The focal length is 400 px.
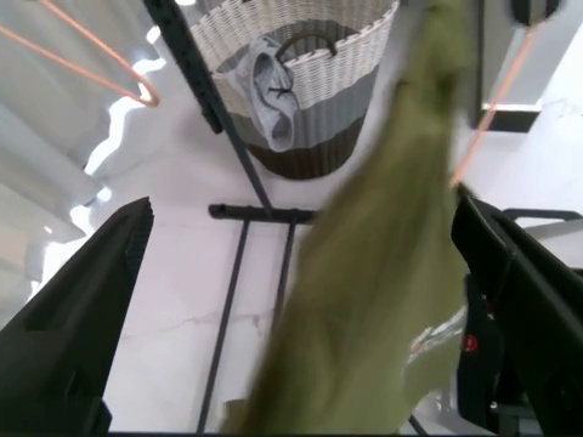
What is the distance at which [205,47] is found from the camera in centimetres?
100.1

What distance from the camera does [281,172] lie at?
120.0 cm

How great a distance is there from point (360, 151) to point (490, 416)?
0.775 meters

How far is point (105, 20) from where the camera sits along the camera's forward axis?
1.277m

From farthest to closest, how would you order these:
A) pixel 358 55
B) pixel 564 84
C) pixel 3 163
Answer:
pixel 564 84 → pixel 3 163 → pixel 358 55

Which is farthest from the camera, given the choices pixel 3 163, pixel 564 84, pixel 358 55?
pixel 564 84

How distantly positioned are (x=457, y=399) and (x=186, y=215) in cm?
89.5

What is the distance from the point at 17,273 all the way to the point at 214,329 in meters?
0.629

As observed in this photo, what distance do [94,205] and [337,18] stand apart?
0.979 metres

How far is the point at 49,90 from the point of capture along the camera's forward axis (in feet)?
3.708

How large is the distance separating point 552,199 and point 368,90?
0.556 meters

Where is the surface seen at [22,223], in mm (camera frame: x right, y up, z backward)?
(-794, -16, -1114)

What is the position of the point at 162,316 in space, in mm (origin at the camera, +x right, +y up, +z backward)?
(-376, -285, -1125)

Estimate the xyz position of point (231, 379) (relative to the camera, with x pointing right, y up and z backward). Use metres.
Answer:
(-0.158, -0.422, -1.021)

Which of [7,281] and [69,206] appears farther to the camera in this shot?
[69,206]

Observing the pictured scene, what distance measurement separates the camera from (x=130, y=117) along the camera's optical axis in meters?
1.468

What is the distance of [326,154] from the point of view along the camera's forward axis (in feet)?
3.655

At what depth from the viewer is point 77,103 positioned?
4.098 feet

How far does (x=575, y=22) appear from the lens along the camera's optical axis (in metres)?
0.854

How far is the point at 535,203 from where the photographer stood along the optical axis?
3.472 ft

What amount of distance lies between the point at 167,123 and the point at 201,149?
7.88 inches

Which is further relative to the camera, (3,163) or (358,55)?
(3,163)

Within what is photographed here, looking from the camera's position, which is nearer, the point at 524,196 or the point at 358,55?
the point at 358,55
